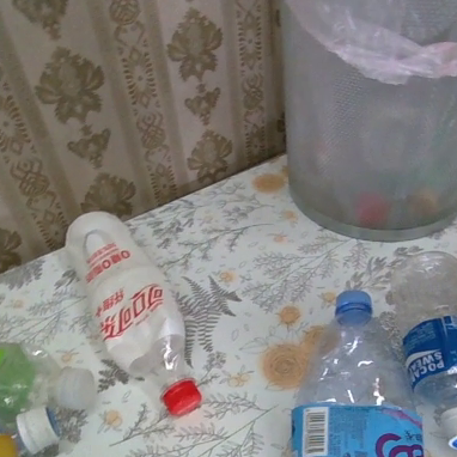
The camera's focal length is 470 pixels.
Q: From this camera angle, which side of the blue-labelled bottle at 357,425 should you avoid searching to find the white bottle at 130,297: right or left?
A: Right.
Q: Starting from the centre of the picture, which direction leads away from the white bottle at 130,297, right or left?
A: Right.
